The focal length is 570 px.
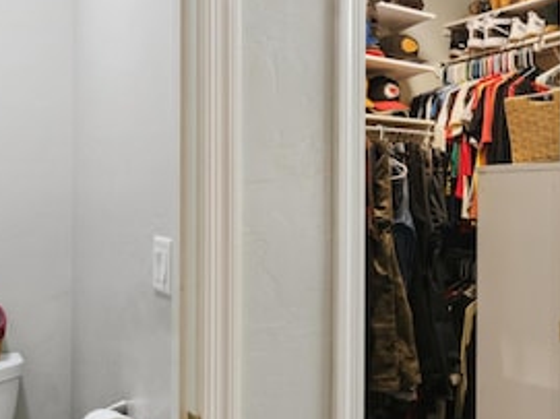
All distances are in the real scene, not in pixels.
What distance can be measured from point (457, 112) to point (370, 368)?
1.25m

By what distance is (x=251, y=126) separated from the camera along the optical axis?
88 centimetres

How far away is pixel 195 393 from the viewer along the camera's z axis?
0.86 meters

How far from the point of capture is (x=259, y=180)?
34.8 inches

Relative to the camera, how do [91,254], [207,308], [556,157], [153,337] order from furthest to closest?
[91,254] → [556,157] → [153,337] → [207,308]

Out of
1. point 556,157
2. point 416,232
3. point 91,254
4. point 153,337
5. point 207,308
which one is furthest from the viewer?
point 416,232

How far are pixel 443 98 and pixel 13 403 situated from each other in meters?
2.12

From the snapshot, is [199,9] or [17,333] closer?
[199,9]

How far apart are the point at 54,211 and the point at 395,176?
1292 millimetres

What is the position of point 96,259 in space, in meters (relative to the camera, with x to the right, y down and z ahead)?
(-0.50, 0.15, 1.86)

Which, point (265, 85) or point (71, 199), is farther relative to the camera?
point (71, 199)

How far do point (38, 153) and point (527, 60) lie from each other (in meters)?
2.01

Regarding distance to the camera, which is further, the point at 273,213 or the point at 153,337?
the point at 153,337

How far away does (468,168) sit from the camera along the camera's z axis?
249cm

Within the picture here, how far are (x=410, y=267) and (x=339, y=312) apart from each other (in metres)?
1.60

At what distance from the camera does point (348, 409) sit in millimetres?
907

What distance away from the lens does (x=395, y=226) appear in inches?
95.7

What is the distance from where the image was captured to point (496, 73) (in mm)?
2580

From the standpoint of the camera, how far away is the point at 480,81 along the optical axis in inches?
101

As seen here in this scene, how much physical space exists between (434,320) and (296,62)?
1.80 meters

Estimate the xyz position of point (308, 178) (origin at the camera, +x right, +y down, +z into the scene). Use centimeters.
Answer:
(5, -5, 91)

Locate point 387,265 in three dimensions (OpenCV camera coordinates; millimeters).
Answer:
(452, 233, 2317)

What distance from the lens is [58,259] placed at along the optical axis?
2254 millimetres
